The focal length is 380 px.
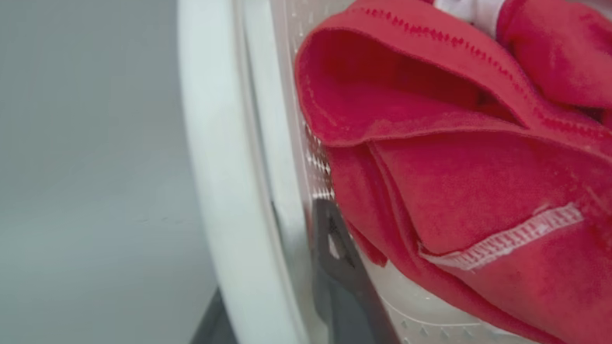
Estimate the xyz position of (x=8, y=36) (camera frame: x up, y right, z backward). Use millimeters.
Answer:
(135, -295, -366)

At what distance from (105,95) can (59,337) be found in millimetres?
238

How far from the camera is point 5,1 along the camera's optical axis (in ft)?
1.21

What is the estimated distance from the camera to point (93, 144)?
1.184ft

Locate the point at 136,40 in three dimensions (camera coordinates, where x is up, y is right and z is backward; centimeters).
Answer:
(13.0, -16.8, -37.7)

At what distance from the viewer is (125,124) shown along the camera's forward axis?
14.34 inches

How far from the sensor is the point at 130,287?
350 mm

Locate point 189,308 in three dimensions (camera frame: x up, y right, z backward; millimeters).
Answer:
(-133, -112, -356)

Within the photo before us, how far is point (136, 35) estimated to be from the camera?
0.38 metres

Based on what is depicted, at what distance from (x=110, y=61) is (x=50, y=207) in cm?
15.4

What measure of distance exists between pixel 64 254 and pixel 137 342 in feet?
0.36

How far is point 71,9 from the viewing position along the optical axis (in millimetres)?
374

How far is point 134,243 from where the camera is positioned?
35.3 cm

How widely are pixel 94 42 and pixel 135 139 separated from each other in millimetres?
108

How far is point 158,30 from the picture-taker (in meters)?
0.38

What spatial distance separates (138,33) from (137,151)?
0.12 metres

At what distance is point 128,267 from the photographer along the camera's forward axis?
35.1cm

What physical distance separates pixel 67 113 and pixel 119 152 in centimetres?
6.4
